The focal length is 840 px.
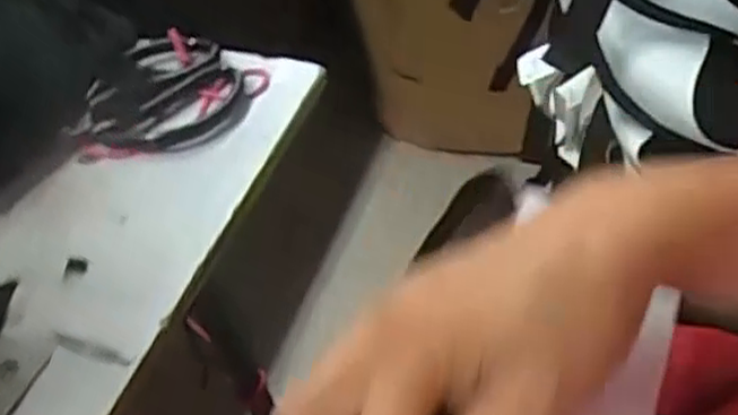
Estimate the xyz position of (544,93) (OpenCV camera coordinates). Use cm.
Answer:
(13.2, -8.6, 63.1)

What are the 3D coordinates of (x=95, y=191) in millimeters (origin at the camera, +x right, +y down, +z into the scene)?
(-165, -10, 507)

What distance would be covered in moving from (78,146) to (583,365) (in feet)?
1.238

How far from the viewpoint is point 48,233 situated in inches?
18.88

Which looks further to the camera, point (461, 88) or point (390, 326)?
point (461, 88)

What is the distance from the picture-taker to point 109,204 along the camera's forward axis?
0.501m

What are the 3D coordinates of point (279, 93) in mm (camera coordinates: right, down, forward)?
(-59, -75, 551)

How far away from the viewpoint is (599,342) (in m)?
0.273

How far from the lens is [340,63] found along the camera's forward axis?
1395 mm

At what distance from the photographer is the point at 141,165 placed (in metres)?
0.517

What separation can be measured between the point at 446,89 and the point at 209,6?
0.422 metres

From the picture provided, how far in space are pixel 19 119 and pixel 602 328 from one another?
40.0cm

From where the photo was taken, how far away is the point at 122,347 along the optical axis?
1.386 feet

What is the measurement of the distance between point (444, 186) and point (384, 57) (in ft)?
0.791

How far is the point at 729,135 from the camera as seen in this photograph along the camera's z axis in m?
0.532

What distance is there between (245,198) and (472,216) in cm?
13.6

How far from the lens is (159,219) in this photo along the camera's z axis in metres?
0.492

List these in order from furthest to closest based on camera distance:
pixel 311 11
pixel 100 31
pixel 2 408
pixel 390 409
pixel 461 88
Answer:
pixel 311 11 → pixel 461 88 → pixel 100 31 → pixel 2 408 → pixel 390 409

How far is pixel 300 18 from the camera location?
1.298 m

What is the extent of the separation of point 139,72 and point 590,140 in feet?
1.183

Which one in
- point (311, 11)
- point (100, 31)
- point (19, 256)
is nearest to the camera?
point (19, 256)

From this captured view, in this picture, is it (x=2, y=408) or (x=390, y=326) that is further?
(x=2, y=408)

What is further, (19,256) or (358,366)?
(19,256)
